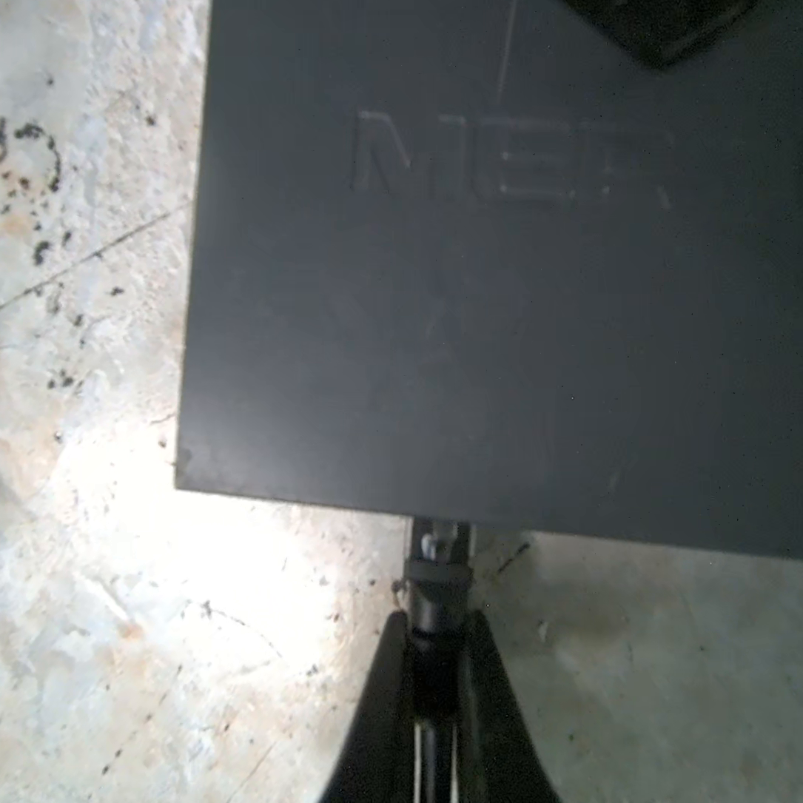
Q: So how far away from us is the plug at (437, 581) in this picture? Use centimeters.
A: 8.2 centimetres
Q: The grey box at (627, 337) — how far ahead of the fingertips along the approach axis? Use centimeters.
A: 0.8 centimetres
Q: Which way and how far, horizontally and vertically, to line the fingers up with the plug at (437, 581)? Use centimeters.
A: Right by 0.2 centimetres, then up by 1.9 centimetres
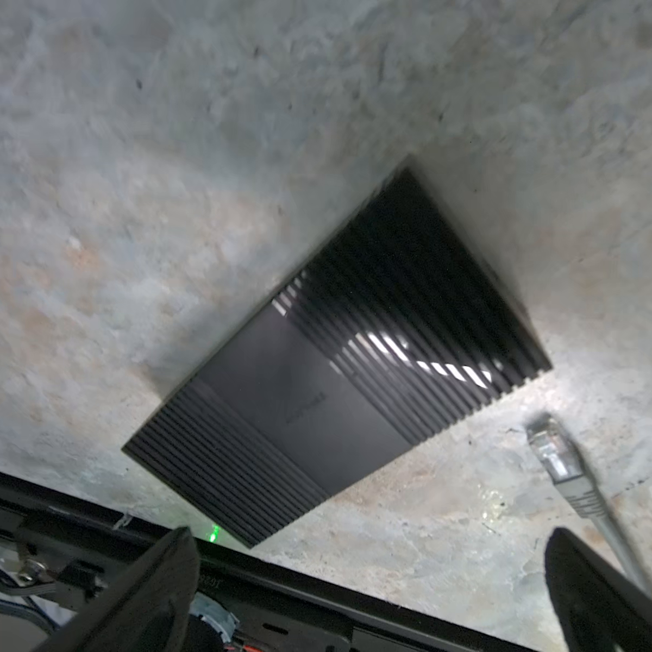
Q: So how far away from us is the ribbed matte black switch in this picture? Use centimeters.
A: 11.2 centimetres
Q: Which way and how far, horizontally and vertically, to line the fingers up with the ribbed matte black switch? Use centimeters.
A: Left by 0.9 centimetres, then up by 3.4 centimetres
